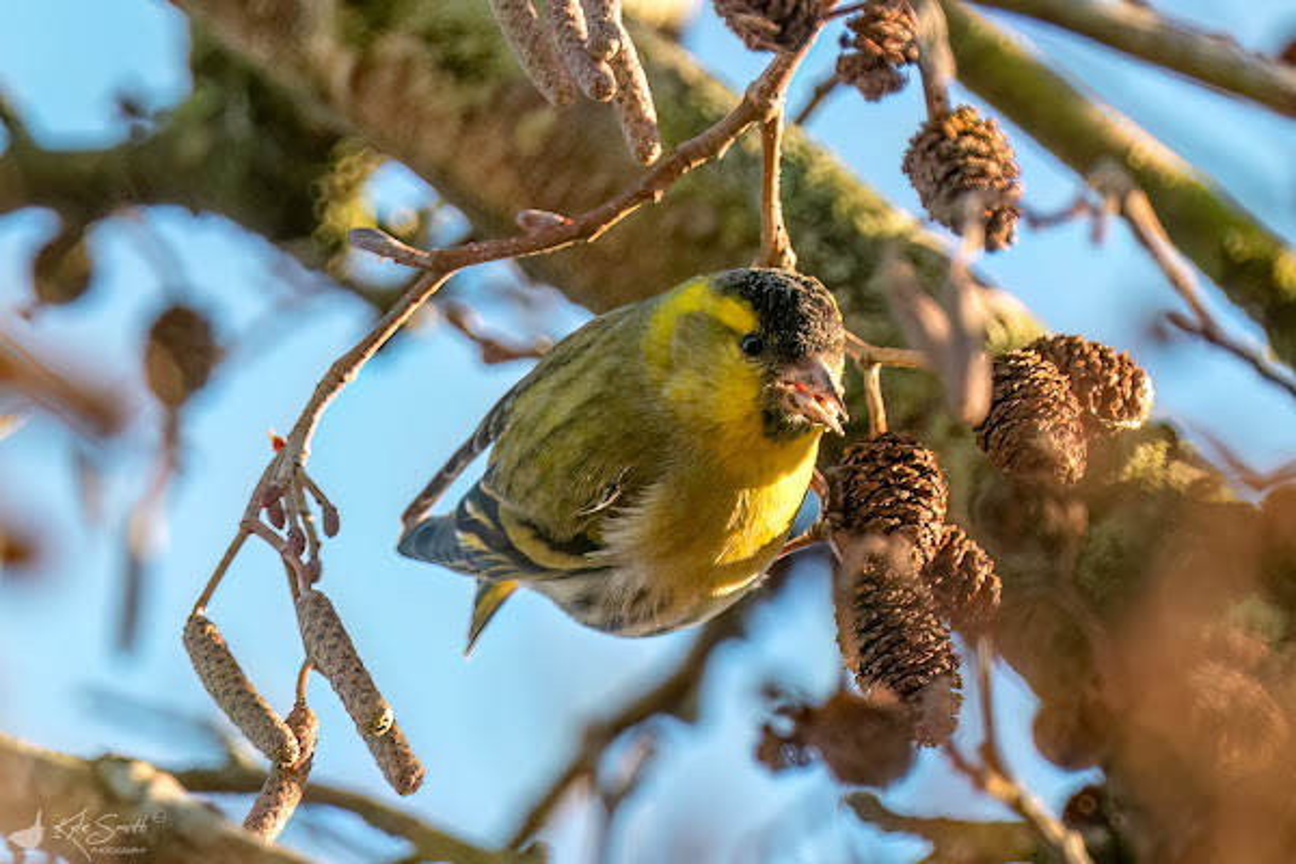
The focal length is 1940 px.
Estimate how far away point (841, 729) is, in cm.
44.5
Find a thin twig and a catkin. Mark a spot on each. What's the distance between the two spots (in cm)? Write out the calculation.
Thin twig: at (495, 251), depth ≈ 38.2 cm
Catkin: at (236, 692), depth ≈ 37.0 cm
Gap across the image ≈ 9.8 cm
Depth gap = 38.2 - 37.0 = 1.2 cm
Total distance = √(gap across the image² + depth gap²) = √(9.8² + 1.2²) = 9.9 cm
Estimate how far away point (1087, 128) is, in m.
0.532
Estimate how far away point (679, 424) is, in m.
0.470
